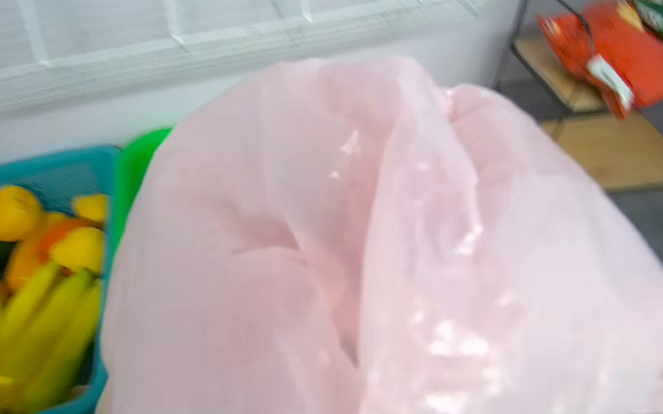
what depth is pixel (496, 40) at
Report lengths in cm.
Approximately 67.4 cm
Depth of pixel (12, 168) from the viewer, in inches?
Approximately 20.7 in
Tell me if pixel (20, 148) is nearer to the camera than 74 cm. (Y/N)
Y
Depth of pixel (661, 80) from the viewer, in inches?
Approximately 19.6 in
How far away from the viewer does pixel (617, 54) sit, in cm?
Approximately 50.1 cm
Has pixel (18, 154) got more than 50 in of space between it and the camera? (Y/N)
N
